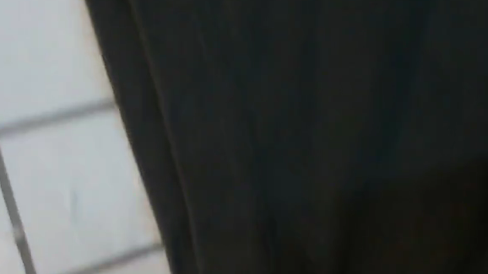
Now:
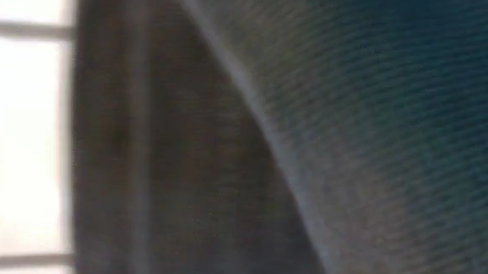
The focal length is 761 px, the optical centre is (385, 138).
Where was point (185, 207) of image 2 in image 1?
[170, 24]
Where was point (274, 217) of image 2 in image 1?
[225, 14]
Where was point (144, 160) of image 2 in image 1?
[136, 3]
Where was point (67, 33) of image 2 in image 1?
out of view
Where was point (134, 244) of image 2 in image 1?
[148, 57]
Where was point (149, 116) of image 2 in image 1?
out of view
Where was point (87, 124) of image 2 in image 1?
out of view
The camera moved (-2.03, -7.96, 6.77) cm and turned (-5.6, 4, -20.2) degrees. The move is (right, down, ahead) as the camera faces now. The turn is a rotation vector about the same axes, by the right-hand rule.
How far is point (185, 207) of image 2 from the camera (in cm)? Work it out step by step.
Same point in image 1: (170, 24)
Lens distortion: small
Corrected for the turn = (170, 24) rotated by (5.6, -4, 20.2) degrees = (175, -136)
Shift in y = -136 - 207 = -343 px
Pixels from centre = -136 - 138 = -274 px
Depth = (focal length · move down - pixels from centre · move ahead) / shift = (761 · (-7.96) - (-274) · 6.77) / (-343) = (-6057.56 - (-1854.98)) / (-343) = -4202.58 / (-343) = 12.3 cm
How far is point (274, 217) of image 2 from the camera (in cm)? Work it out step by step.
Same point in image 1: (225, 14)
Lens distortion: small
Corrected for the turn = (225, 14) rotated by (5.6, -4, 20.2) degrees = (234, -124)
Shift in y = -124 - 217 = -341 px
Pixels from centre = -124 - 138 = -262 px
Depth = (focal length · move down - pixels from centre · move ahead) / shift = (761 · (-7.96) - (-262) · 6.77) / (-341) = (-6057.56 - (-1773.74)) / (-341) = -4283.82 / (-341) = 12.6 cm
